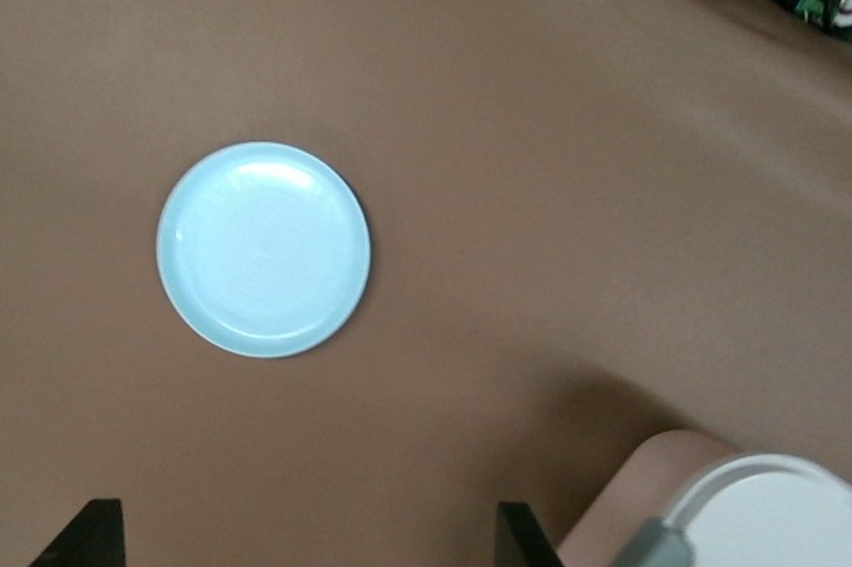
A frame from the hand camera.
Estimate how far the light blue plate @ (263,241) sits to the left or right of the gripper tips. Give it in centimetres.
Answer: Centering the tool tip on the light blue plate calls for a sideways translation of 6.6 centimeters to the left.
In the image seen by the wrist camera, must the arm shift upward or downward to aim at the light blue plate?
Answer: To line up on the light blue plate, the camera view shows the gripper should go up.
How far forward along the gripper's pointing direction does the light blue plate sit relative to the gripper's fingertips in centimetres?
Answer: Along where the gripper points, the separation between its tips and the light blue plate is 40.0 centimeters.
